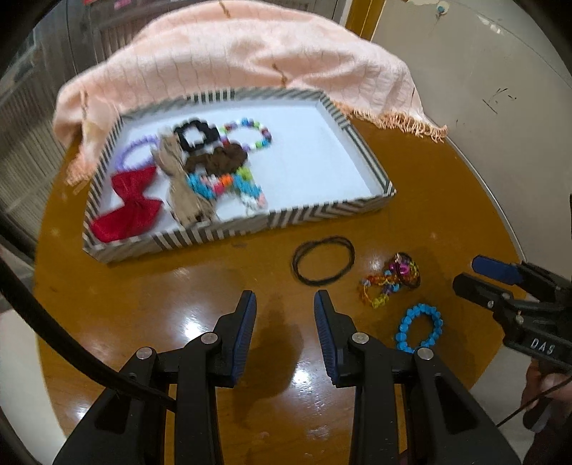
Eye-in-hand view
What's the range from the camera to the striped tray @ (250, 229) (m)? A rough figure will do. Just the number. Answer: 0.20
Find a red bow and give the pixel. Answer: (129, 207)
Tell me how far it is between the point at (221, 58) and the peach fringed cloth @ (232, 61). [m] A rough figure will do. Just the number. Answer: 0.02
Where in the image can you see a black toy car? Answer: No black toy car in this image
